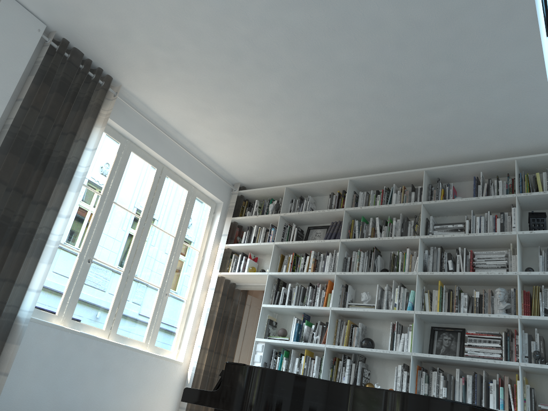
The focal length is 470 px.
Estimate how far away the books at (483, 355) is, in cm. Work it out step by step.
Endpoints: (464, 353), (502, 356)
Real span ≈ 32.2 cm
Span in pixels = √((502 - 464)² + (356 - 353)²) = 38 px
Depth = focal length · real span / span in pixels = 470 · 32.2 / 38 = 398.3 cm
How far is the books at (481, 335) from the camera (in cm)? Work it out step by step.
Endpoints: (465, 334), (501, 336)
Real span ≈ 31.2 cm
Span in pixels = √((501 - 465)² + (336 - 334)²) = 36 px
Depth = focal length · real span / span in pixels = 470 · 31.2 / 36 = 407.3 cm
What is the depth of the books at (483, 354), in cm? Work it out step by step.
Endpoints: (464, 354), (502, 355)
Real span ≈ 31.6 cm
Span in pixels = √((502 - 464)² + (355 - 354)²) = 38 px
Depth = focal length · real span / span in pixels = 470 · 31.6 / 38 = 390.8 cm
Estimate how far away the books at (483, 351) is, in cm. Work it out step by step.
Endpoints: (464, 351), (501, 353)
Real span ≈ 31.0 cm
Span in pixels = √((501 - 464)² + (353 - 351)²) = 37 px
Depth = focal length · real span / span in pixels = 470 · 31.0 / 37 = 393.8 cm
